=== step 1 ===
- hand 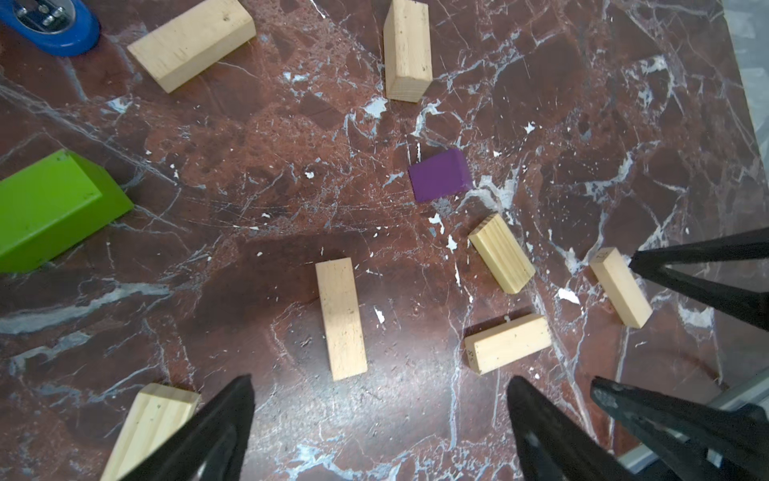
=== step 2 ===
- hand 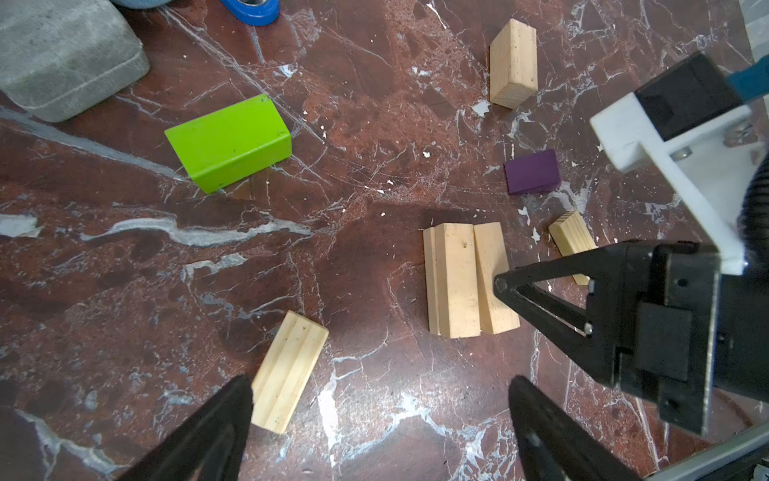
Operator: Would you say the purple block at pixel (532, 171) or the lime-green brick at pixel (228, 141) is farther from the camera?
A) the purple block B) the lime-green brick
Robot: A) the purple block
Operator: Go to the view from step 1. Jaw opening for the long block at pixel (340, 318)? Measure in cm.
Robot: 2.5 centimeters
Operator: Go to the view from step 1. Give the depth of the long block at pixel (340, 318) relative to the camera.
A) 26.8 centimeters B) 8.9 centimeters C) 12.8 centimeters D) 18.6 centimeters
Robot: D) 18.6 centimeters
